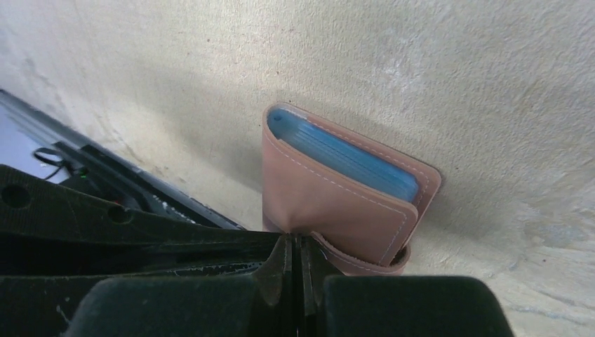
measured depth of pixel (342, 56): 4.1 inches
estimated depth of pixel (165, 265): 4.9 inches
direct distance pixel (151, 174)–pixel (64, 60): 4.6 inches
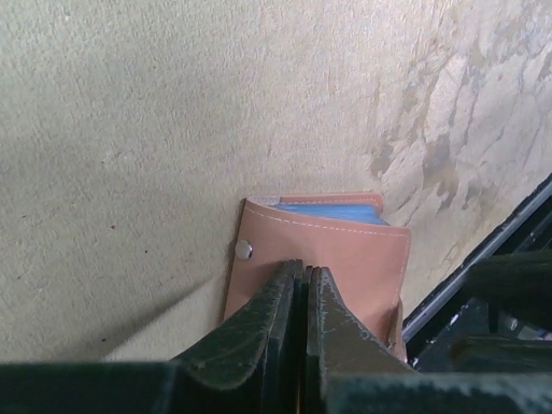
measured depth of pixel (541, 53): 10.6 inches
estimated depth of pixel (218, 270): 6.1 inches
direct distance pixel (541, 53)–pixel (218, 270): 9.7 inches
